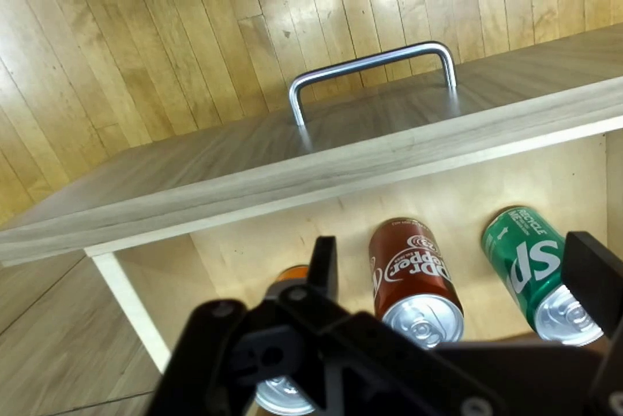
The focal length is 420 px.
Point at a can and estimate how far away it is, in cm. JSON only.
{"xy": [415, 295], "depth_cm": 25.5}
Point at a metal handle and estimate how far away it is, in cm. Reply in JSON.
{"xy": [430, 47], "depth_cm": 26.1}
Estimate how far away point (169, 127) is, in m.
0.998
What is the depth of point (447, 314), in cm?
26.3
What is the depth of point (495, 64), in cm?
29.7
